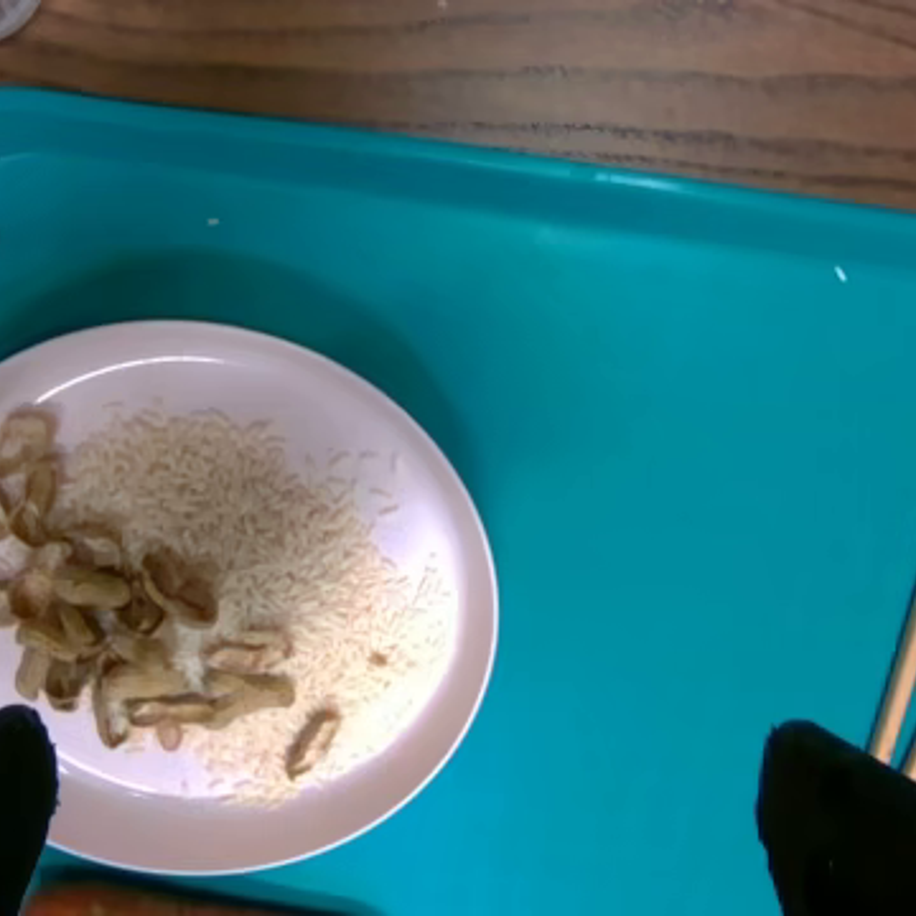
1. How far do the arm's fingertips sit from the white plate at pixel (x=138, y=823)?
[A] 0.225 m
[B] 0.132 m
[A] 0.225 m
